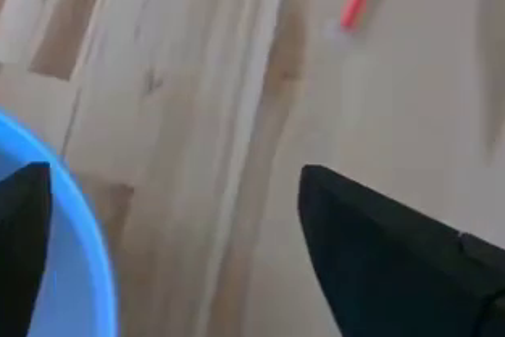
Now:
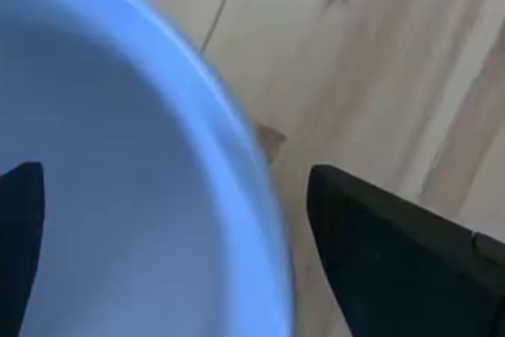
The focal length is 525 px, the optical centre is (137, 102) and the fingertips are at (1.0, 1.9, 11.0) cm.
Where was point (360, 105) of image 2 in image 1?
[181, 157]
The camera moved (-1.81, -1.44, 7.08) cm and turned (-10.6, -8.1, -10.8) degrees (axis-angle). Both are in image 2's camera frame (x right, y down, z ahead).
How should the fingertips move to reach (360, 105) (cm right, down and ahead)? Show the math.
Same point in image 1: (181, 157)
Lens distortion: small
Without the rotation = (181, 157) rotated by (10.6, 8.1, 10.8) degrees = (254, 75)
Shift in x = 254 − 360 = -106 px
Pixels from centre = 254 − 137 = 117 px
Depth = (focal length × move right − pixels from centre × move ahead) ÷ shift = (525 × (-1.81) − 117 × 7.08) ÷ (-106) = (-950.25 − 828.36) ÷ (-106) = -1778.61 ÷ (-106) = 16.8 cm
Right of the camera = (x − centre x) × depth ÷ focal length = (360 − 137) × 16.8 ÷ 525 = 7.1 cm
Down from the camera = (y − centre y) × depth ÷ focal length = (105 − 102) × 16.8 ÷ 525 = 0.1 cm
Offset = (right, down, depth) − fingertips = (7.1, 0.1, 16.8) − (1.0, 1.9, 11.0) = (6.1, -1.8, 5.8) cm
Between the fingers? no
